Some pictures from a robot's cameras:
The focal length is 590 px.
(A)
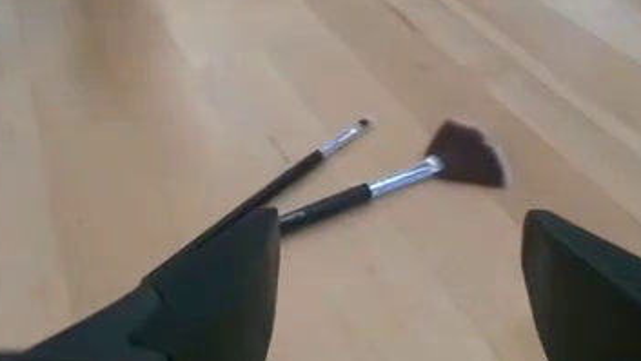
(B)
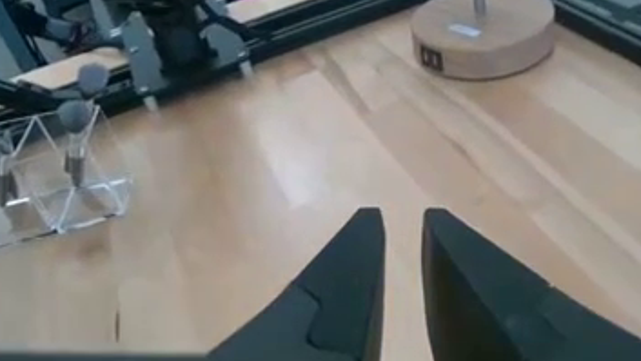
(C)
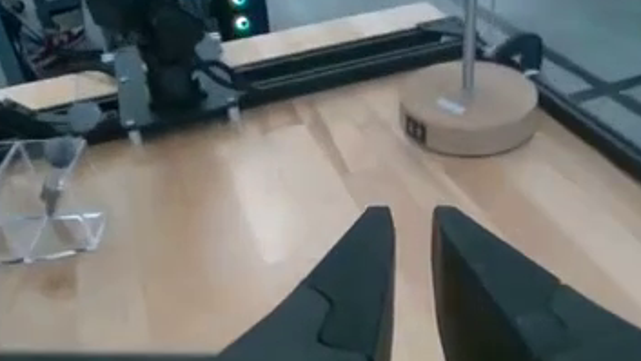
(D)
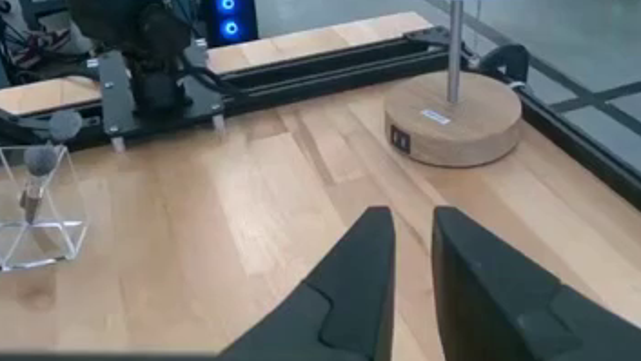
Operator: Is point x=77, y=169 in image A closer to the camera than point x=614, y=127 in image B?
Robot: yes
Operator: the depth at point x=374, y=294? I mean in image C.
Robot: 7.1 cm
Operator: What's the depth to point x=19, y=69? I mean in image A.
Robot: 38.8 cm
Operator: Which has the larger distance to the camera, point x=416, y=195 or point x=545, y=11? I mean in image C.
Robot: point x=545, y=11
